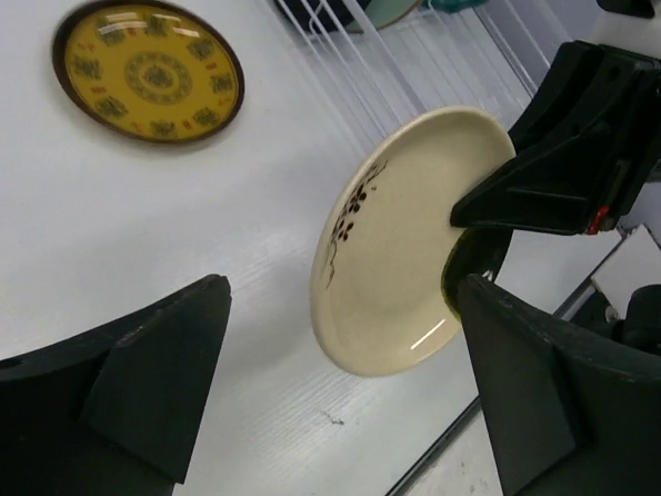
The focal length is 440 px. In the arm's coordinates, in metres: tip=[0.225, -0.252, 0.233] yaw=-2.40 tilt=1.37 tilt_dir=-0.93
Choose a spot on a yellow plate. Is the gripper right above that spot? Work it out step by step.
Yellow plate: pixel (148, 70)
Where the gripper would land: (220, 371)
Error right in the picture ≈ -0.098 m
Error up in the picture ≈ 0.245 m
Picture right, in the arm's axes = (cos(yaw), sin(yaw)) = (cos(-2.40), sin(-2.40)) = (-0.737, -0.675)
Picture up, in the arm's axes = (-sin(yaw), cos(yaw)) = (0.675, -0.737)
Move = error right * picture right + error up * picture up = -0.098 * (-0.737, -0.675) + 0.245 * (0.675, -0.737) = (0.238, -0.114) m
New position = tip + move = (0.225, -0.252) + (0.238, -0.114) = (0.463, -0.366) m
Length of the move = sqrt(0.238^2 + (-0.114)^2) = 0.264 m
Lined up (within 0.02 m)? 0.264 >= 0.02, so no
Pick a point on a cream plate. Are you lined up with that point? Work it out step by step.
Cream plate: pixel (394, 240)
Where the gripper would land: (220, 371)
Error right in the picture ≈ 0.050 m
Error up in the picture ≈ 0.046 m
Picture right, in the arm's axes = (cos(yaw), sin(yaw)) = (cos(-2.40), sin(-2.40)) = (-0.737, -0.675)
Picture up, in the arm's axes = (-sin(yaw), cos(yaw)) = (0.675, -0.737)
Move = error right * picture right + error up * picture up = 0.050 * (-0.737, -0.675) + 0.046 * (0.675, -0.737) = (-0.006, -0.068) m
New position = tip + move = (0.225, -0.252) + (-0.006, -0.068) = (0.219, -0.320) m
Length of the move = sqrt((-0.006)^2 + (-0.068)^2) = 0.068 m
Lined up (within 0.02 m)? 0.068 >= 0.02, so no
